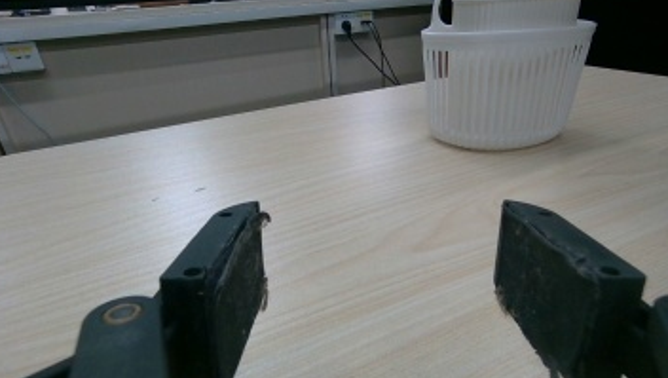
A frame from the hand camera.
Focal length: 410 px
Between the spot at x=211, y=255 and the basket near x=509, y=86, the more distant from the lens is the basket near x=509, y=86.
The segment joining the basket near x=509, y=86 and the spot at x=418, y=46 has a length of 169.4 centimetres.
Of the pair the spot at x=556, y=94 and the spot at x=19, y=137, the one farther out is the spot at x=19, y=137.
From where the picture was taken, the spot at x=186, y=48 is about 148.9 centimetres away.
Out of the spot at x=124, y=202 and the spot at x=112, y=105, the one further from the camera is the spot at x=112, y=105.
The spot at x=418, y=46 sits 189.1 centimetres from the camera.
